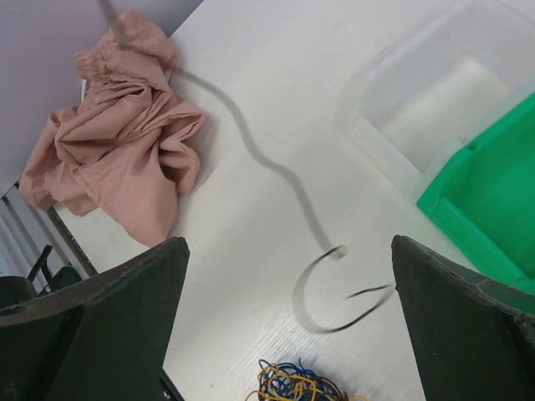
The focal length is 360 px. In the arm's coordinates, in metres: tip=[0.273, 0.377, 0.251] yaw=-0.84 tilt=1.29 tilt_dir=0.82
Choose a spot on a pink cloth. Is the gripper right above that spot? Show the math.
Pink cloth: at (114, 163)
Where the gripper would land: (363, 305)
Gap right in the picture: about -0.301 m
Gap up in the picture: about 0.185 m
Picture right, in the arm's axes = (cos(yaw), sin(yaw)) = (cos(-0.84), sin(-0.84)) = (0.667, -0.745)
Picture up, in the arm's axes = (-sin(yaw), cos(yaw)) = (0.745, 0.667)
Move = gap right * picture right + gap up * picture up = -0.301 * (0.667, -0.745) + 0.185 * (0.745, 0.667) = (-0.063, 0.348) m
Goal = tip + move = (0.273, 0.377) + (-0.063, 0.348) = (0.210, 0.725) m
Distance to move = sqrt((-0.063)^2 + 0.348^2) = 0.354 m
Lined up (within 0.02 m)? 0.354 >= 0.02, so no
